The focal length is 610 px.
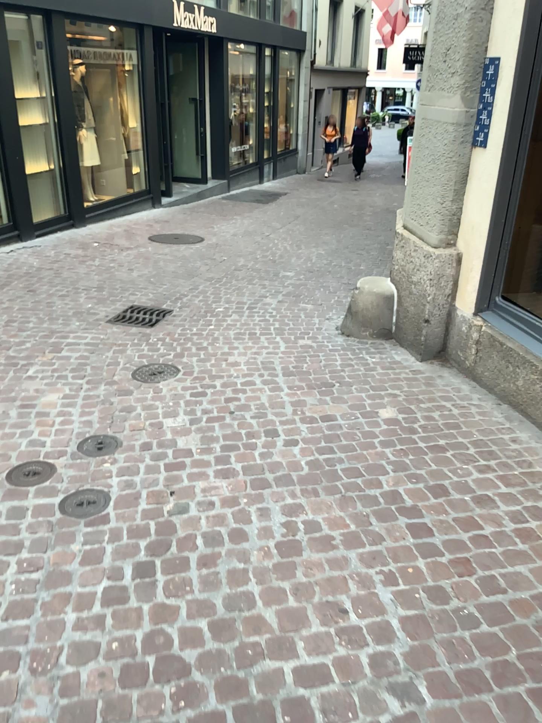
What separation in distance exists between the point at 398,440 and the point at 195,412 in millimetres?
1068

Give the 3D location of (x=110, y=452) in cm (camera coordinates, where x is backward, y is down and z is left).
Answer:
(-285, 46, 75)

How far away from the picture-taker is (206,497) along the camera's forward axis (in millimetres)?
2506

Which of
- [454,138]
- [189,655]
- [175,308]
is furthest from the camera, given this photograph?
[175,308]

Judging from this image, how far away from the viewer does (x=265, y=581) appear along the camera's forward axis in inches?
80.3

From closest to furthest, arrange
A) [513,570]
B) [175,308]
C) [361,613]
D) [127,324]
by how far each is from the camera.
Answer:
[361,613] < [513,570] < [127,324] < [175,308]

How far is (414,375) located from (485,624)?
194cm

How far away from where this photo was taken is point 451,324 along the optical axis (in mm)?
3783

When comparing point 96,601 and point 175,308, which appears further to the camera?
point 175,308

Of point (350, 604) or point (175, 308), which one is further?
point (175, 308)

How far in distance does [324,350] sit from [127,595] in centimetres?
240

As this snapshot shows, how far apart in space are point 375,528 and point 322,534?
0.69 ft

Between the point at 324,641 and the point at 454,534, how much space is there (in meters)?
0.72

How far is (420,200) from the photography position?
3861 mm

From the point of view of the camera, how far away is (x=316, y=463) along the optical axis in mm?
2756

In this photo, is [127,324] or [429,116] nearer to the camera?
[429,116]

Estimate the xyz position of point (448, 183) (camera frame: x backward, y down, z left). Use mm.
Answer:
(-3572, -1003, -1056)

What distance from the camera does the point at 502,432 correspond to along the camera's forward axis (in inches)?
118

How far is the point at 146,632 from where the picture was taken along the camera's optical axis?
72.4 inches

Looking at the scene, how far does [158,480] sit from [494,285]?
7.09ft

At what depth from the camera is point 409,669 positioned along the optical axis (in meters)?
1.72

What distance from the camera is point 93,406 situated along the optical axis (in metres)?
3.28

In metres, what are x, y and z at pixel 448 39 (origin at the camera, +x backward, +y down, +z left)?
(-3.35, -1.74, -0.99)
